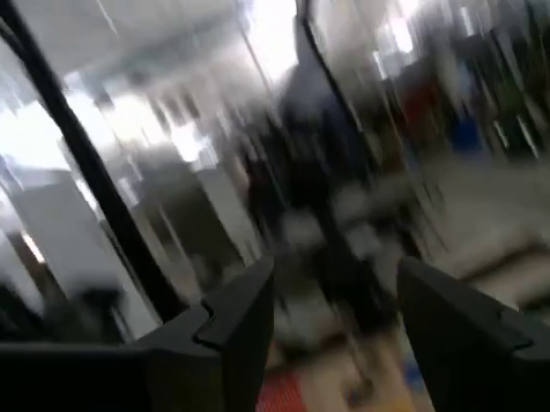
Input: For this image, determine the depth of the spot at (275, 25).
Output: ~3.9 m
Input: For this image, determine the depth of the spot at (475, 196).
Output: ~3.8 m
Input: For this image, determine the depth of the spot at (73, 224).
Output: ~3.4 m
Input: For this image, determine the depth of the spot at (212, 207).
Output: ~4.1 m
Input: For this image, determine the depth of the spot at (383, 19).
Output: ~4.2 m
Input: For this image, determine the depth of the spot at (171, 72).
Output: ~3.9 m
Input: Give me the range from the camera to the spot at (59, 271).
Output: ~3.4 m
